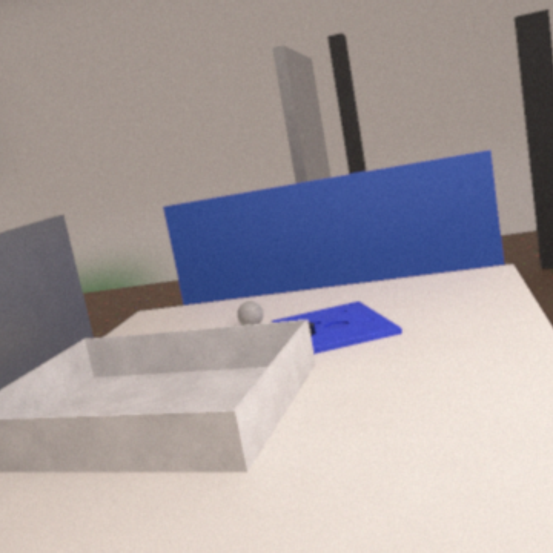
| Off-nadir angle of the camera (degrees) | 78 |
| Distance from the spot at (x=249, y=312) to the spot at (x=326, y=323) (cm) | 12.3 |
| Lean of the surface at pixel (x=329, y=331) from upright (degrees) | 86 |
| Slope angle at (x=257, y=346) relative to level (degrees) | 90 |
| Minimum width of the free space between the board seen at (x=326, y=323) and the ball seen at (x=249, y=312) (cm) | 1.4 |
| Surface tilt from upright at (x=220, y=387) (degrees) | 90 |
